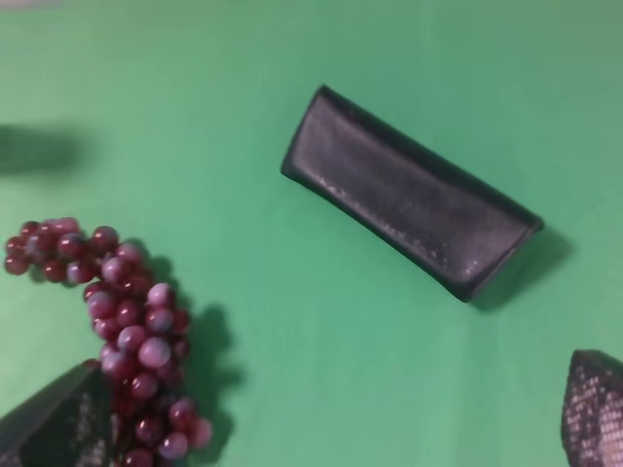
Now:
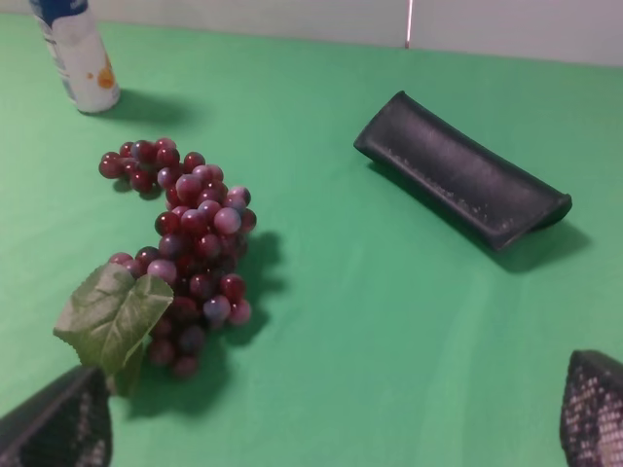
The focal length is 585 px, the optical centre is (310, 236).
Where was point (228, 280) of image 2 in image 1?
[177, 413]
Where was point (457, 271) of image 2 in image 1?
[424, 320]
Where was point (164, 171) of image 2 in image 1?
[74, 266]
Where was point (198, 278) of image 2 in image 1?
[143, 423]
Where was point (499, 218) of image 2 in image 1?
[462, 261]
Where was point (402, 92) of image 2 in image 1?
[324, 87]
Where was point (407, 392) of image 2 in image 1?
out of view
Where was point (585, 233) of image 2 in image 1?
[566, 237]
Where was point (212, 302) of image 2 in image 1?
[166, 443]
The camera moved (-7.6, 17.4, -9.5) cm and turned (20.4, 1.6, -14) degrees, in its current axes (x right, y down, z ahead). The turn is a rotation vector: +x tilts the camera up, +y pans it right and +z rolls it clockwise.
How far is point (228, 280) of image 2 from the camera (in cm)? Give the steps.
In image 1: (177, 413)
Lens distortion: small
Corrected for the turn = (177, 413) rotated by (-20.4, -1.6, 14) degrees = (57, 629)
Disparity in y = 629 − 280 = 349 px
Pixels from centre = 629 − 236 = 393 px
Depth = (focal length × move down − pixels from centre × move ahead) / disparity = (585 × 17.4 − 393 × (-9.5)) / 349 = (10179 − (-3733.5)) / 349 = 13912.5 / 349 = 39.9 cm
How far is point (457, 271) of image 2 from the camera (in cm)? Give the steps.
In image 1: (424, 320)
Lens distortion: small
Corrected for the turn = (424, 320) rotated by (-20.4, -1.6, 14) degrees = (367, 580)
Disparity in y = 580 − 271 = 309 px
Pixels from centre = 580 − 236 = 344 px
Depth = (focal length × move down − pixels from centre × move ahead) / disparity = (585 × 17.4 − 344 × (-9.5)) / 309 = (10179 − (-3268)) / 309 = 13447 / 309 = 43.5 cm
